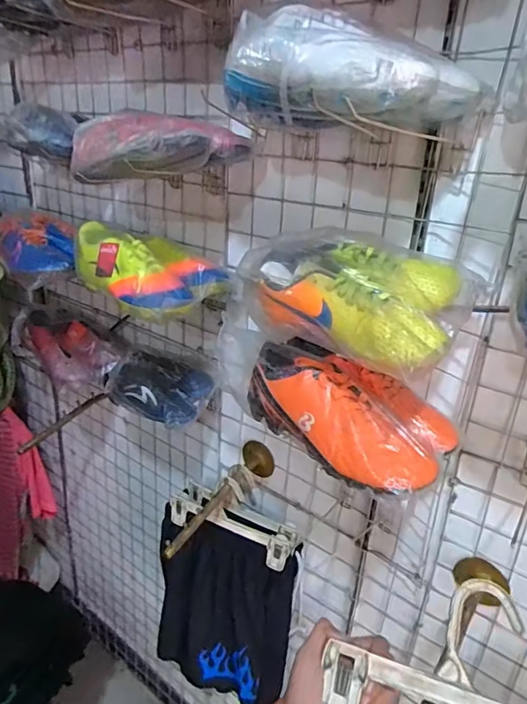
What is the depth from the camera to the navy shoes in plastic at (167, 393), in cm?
85.7
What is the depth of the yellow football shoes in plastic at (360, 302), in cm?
53.0
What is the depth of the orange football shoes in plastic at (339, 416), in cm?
57.1
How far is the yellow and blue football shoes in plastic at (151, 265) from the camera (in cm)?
76.1
